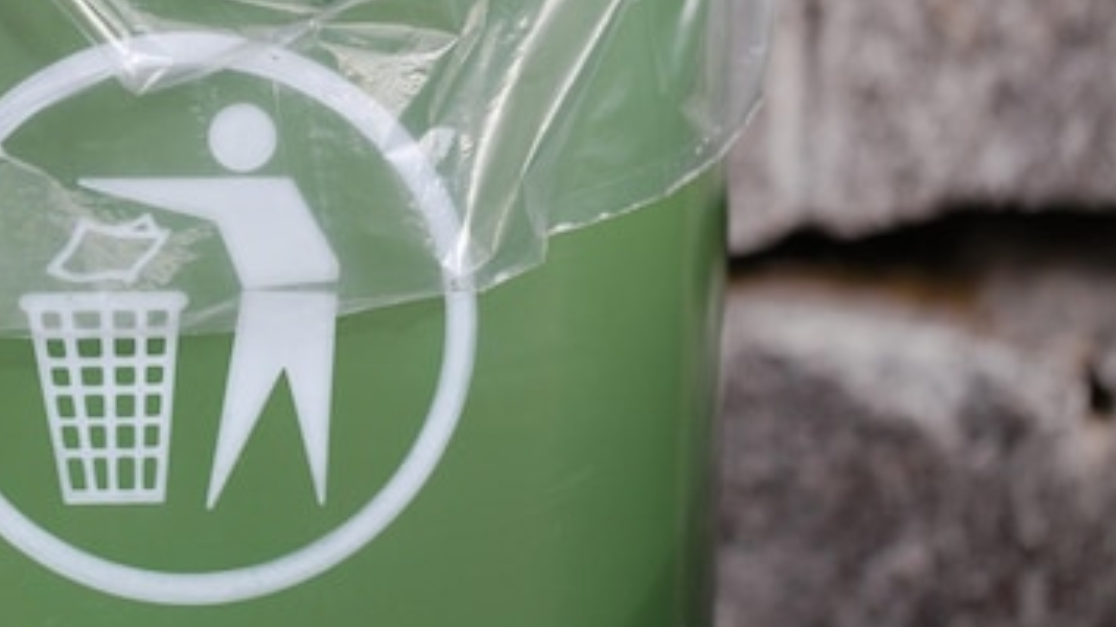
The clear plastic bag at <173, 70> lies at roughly 120 cm from the camera.
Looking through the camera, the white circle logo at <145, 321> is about 121 cm away.
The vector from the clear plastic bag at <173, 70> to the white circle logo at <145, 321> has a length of 9 cm.
